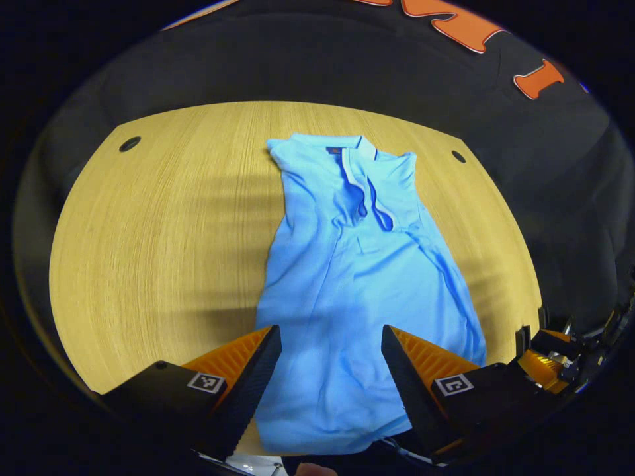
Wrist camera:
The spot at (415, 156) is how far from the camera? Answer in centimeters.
36.5
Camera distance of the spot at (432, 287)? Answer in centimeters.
26.5
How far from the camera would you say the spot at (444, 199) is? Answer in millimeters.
370
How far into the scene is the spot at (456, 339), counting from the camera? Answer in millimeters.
225
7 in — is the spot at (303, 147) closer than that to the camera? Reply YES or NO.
NO
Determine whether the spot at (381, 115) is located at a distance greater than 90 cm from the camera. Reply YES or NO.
NO
